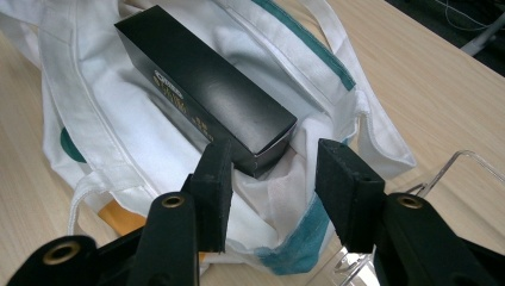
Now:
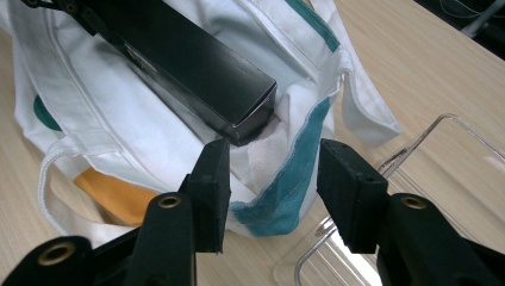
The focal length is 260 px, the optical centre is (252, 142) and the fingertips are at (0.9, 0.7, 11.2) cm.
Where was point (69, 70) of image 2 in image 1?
[93, 103]
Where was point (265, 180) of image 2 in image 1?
[284, 217]
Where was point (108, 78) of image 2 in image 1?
[129, 109]
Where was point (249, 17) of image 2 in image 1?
[265, 53]
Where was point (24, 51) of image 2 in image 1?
[52, 87]
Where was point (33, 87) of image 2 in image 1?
[61, 121]
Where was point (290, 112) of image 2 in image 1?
[307, 147]
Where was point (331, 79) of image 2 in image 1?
[348, 118]
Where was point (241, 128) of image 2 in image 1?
[260, 158]
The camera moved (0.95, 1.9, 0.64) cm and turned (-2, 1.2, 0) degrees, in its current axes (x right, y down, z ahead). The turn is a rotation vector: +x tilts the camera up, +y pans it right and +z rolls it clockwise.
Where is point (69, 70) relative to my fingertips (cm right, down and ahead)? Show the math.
In image 1: (93, 103)
Lens distortion: small
With the camera's turn undone = (93, 103) rotated by (2, -1.2, 0) degrees = (84, 93)
Disparity in y = 93 - 70 = 23 px
Pixels from centre = 93 - 142 = -49 px
Depth = (focal length · move down - pixels from centre · move ahead) / disparity = (260 · 1.9 - (-49) · 0.64) / 23 = (494 - (-31.36)) / 23 = 525.36 / 23 = 22.8 cm
Right of the camera ≈ -16.2 cm
Down from the camera ≈ -6.4 cm
Offset = (right, down, depth) - fingertips = (-16.2, -6.4, 22.8) - (0.9, 0.7, 11.2) = (-17.1, -7.1, 11.6) cm
Would the fingertips close on that exact spot? no
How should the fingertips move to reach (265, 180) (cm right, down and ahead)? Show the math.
In image 1: (284, 217)
Lens distortion: small
With the camera's turn undone = (284, 217) rotated by (2, -1.2, 0) degrees = (278, 207)
Disparity in y = 207 - 180 = 27 px
Pixels from centre = 207 - 142 = 65 px
Depth = (focal length · move down - pixels from centre · move ahead) / disparity = (260 · 1.9 - 65 · 0.64) / 27 = (494 - 41.6) / 27 = 452.4 / 27 = 16.8 cm
Right of the camera = (x - centre x) · depth / focal length = (265 - 252) · 16.8 / 260 = 0.8 cm
Down from the camera = (y - centre y) · depth / focal length = (180 - 142) · 16.8 / 260 = 2.5 cm
Offset = (right, down, depth) - fingertips = (0.8, 2.5, 16.8) - (0.9, 0.7, 11.2) = (-0.1, 1.8, 5.6) cm
Would the fingertips close on that exact spot? no
